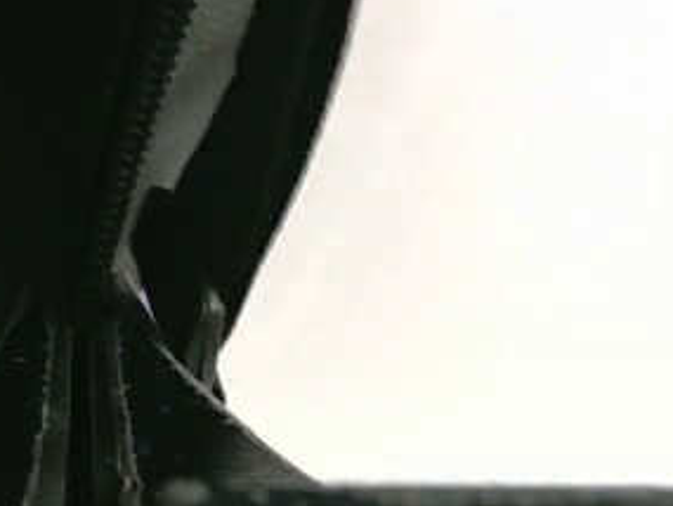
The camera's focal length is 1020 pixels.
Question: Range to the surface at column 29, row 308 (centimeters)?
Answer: 12.0

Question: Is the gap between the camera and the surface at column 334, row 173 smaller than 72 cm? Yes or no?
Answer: yes

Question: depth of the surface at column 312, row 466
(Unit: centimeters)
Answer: 53.0

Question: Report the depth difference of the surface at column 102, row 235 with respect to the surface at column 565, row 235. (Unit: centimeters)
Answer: -42.5

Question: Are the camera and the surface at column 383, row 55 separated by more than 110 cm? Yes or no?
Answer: no

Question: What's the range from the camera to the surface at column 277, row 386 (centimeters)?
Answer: 53.9

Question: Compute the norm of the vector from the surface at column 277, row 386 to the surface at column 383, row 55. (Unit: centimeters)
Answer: 19.4

